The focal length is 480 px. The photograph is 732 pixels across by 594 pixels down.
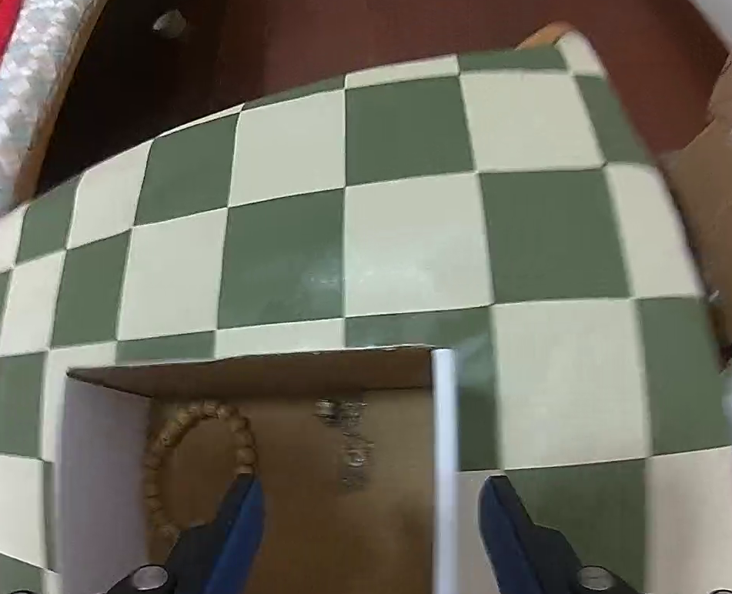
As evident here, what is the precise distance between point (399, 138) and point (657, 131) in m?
0.710

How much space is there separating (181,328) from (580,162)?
247mm

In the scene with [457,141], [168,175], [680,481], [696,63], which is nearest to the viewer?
[680,481]

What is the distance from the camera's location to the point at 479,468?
0.664 ft

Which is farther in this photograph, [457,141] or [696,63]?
[696,63]

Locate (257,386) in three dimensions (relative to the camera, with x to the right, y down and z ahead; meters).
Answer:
(-0.050, 0.041, 0.213)

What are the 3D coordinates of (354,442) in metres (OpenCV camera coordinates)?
(-0.006, 0.068, 0.218)

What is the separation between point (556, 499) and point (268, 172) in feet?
0.796

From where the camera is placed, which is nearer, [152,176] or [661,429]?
[661,429]

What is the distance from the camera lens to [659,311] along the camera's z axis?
20.7 centimetres

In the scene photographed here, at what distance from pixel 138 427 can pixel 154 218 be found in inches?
5.50

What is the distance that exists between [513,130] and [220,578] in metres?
0.262

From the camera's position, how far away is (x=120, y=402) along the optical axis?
0.223 meters

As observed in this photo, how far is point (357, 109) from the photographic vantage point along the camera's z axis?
285mm

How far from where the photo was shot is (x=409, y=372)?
0.620 ft

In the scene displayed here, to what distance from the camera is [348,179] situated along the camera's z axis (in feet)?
0.881

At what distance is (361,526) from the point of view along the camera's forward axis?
20.4 centimetres

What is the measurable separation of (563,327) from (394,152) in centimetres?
13.6

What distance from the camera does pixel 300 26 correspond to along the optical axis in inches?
38.64

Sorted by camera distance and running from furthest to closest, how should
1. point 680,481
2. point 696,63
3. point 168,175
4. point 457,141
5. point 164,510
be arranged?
1. point 696,63
2. point 168,175
3. point 457,141
4. point 164,510
5. point 680,481

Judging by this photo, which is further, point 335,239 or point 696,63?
point 696,63

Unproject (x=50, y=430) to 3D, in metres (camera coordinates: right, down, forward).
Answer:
(-0.217, 0.083, 0.263)

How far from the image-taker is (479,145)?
10.16 inches
